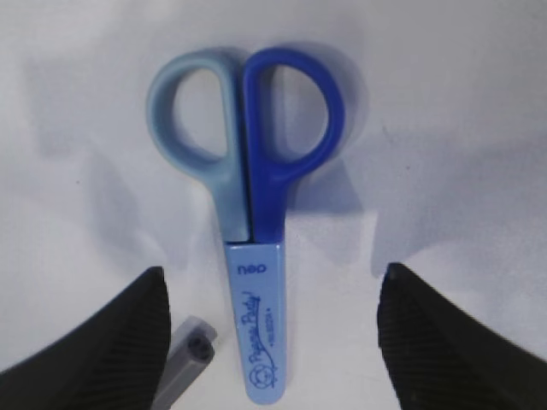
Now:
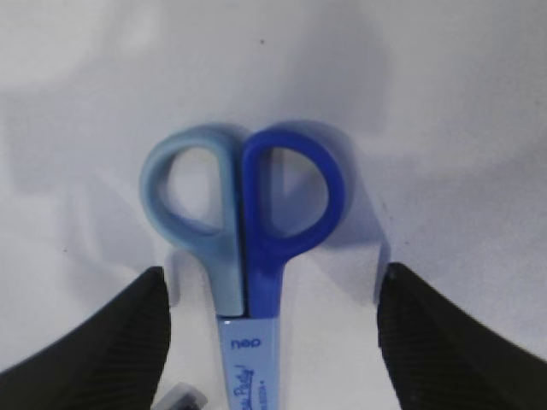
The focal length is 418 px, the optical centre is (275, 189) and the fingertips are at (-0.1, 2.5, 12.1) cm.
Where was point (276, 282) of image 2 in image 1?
[280, 206]
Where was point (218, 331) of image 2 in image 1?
[225, 259]
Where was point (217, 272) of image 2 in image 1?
[222, 197]
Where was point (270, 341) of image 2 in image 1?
[275, 267]
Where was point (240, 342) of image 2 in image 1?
[246, 268]
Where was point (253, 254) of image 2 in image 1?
[257, 178]
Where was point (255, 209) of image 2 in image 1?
[258, 131]
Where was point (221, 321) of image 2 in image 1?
[228, 247]
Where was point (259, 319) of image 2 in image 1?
[264, 244]
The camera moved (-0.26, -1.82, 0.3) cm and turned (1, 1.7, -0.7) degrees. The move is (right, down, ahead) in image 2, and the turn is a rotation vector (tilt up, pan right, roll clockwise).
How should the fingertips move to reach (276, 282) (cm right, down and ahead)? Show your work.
Same point in image 1: (280, 206)
Lens distortion: small
Without the rotation = (280, 206) rotated by (-1, -1.7, 0.7) degrees = (267, 213)
Shift in y = 213 − 282 = -69 px
Pixels from centre = 213 − 189 = 24 px
Depth = (focal length × move down − pixels from centre × move ahead) / shift = (418 × (-1.82) − 24 × 0.3) / (-69) = (-760.76 − 7.2) / (-69) = -767.96 / (-69) = 11.1 cm
Right of the camera = (x − centre x) × depth / focal length = (276 − 275) × 11.1 / 418 = 0.0 cm
Down from the camera = (y − centre y) × depth / focal length = (282 − 189) × 11.1 / 418 = 2.5 cm
Offset = (right, down, depth) − fingertips = (0.0, 2.5, 11.1) − (-0.1, 2.5, 12.1) = (0.1, 0.0, -1.0) cm
Between the fingers? yes
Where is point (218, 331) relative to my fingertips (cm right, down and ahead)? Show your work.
Same point in image 1: (225, 259)
Lens distortion: small
Without the rotation = (225, 259) rotated by (-1, -1.7, 0.7) degrees = (211, 266)
Shift in y = 266 − 331 = -65 px
Pixels from centre = 266 − 189 = 77 px
Depth = (focal length × move down − pixels from centre × move ahead) / shift = (418 × (-1.82) − 77 × 0.3) / (-65) = (-760.76 − 23.1) / (-65) = -783.86 / (-65) = 12.1 cm
Right of the camera = (x − centre x) × depth / focal length = (218 − 275) × 12.1 / 418 = -1.6 cm
Down from the camera = (y − centre y) × depth / focal length = (331 − 189) × 12.1 / 418 = 4.1 cm
Offset = (right, down, depth) − fingertips = (-1.6, 4.1, 12.1) − (-0.1, 2.5, 12.1) = (-1.5, 1.6, 0.0) cm
Between the fingers? maybe
